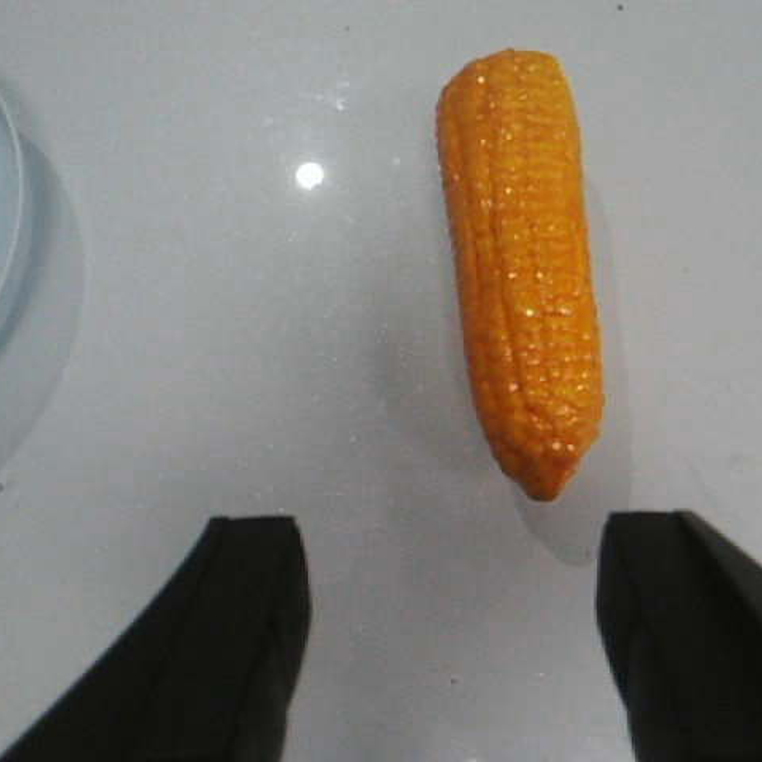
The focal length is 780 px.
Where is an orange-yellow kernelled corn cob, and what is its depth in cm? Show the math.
Pixel: (507, 115)
Opposite edges: (497, 53), (555, 495)
Size in the image = √((555 − 497)² + (495 − 53)²) = 446 px
True size ≈ 13.1 cm
Depth = focal length × true size ÷ size in the image = 780 × 13.1 ÷ 446 = 22.9 cm
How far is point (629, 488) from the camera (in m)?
0.235
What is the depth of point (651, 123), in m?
0.269
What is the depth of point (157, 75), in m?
0.294
